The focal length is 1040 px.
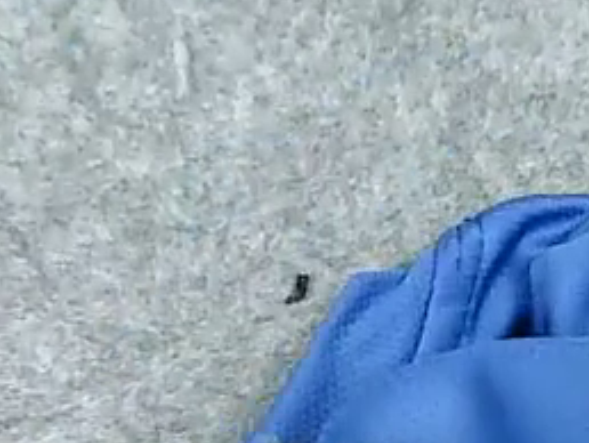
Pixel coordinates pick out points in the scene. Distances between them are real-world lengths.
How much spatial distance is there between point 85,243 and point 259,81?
42 mm

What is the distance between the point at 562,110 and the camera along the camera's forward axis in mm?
180

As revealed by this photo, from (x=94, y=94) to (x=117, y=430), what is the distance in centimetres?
6.1

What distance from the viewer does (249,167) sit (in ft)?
0.60

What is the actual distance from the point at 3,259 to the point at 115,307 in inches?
0.83

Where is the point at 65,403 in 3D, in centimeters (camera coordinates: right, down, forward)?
(-4.2, 3.4, 19.3)

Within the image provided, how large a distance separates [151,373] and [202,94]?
0.05 meters

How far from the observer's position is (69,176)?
0.18m

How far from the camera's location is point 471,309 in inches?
6.51

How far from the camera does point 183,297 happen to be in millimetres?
188

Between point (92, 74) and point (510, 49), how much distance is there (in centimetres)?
7.1

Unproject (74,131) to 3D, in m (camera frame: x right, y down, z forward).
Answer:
(-0.038, -0.015, 0.183)

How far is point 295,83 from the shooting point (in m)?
0.18

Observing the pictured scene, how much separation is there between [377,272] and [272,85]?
0.04 metres

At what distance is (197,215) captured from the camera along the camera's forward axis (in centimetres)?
18.6

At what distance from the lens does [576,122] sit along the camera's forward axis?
0.18m

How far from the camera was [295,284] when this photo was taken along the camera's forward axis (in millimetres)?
188

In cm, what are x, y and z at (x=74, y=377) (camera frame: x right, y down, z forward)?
(-4.1, 2.9, 19.2)
